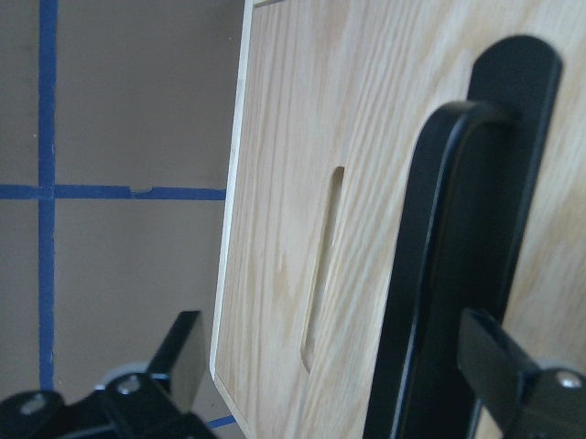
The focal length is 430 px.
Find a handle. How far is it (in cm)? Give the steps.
Location: (449, 275)
Edges: (400, 226), (518, 254)
Size in pixels = √((518 - 400)² + (254 - 226)²) = 121 px
Physical size ≈ 4.1 cm
Depth = focal length × physical size / size in pixels = 430 × 4.1 / 121 = 14.6 cm
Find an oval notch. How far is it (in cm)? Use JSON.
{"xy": [320, 275], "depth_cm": 23.9}
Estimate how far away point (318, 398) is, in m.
0.24
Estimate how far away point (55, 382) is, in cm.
33.6
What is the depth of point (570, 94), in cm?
12.9
